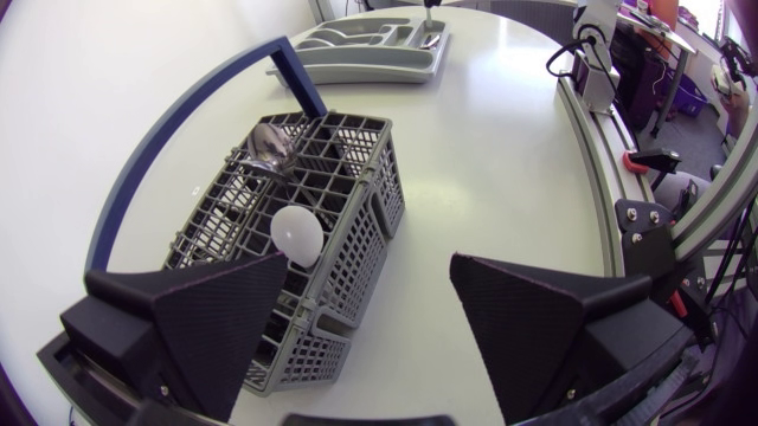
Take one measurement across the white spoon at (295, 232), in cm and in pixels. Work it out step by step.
Physical span ≈ 3.2 cm
Endpoints: (272, 217), (321, 250)
Span in the image = √((321 - 272)² + (250 - 217)²) = 59 px
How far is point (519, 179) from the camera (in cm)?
28.5
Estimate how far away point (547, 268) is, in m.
0.218
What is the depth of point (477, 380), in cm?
17.8
